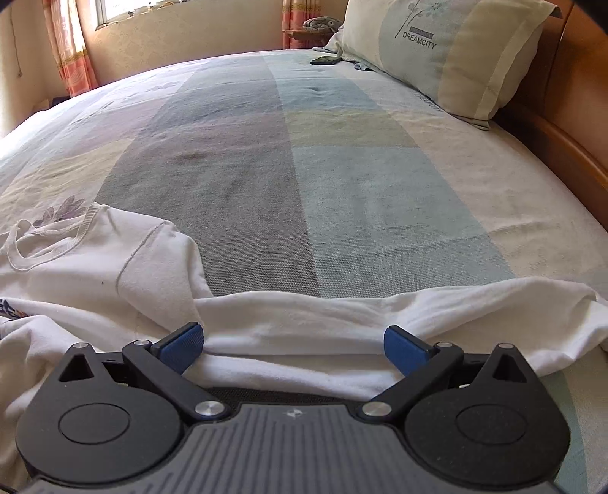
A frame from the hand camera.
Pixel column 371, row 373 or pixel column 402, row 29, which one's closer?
pixel column 371, row 373
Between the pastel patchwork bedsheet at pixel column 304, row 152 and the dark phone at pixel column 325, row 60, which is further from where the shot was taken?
the dark phone
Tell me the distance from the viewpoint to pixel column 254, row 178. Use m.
0.274 m
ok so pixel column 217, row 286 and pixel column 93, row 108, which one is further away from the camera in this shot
pixel column 93, row 108
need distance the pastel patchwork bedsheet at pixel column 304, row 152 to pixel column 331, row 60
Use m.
0.727 m
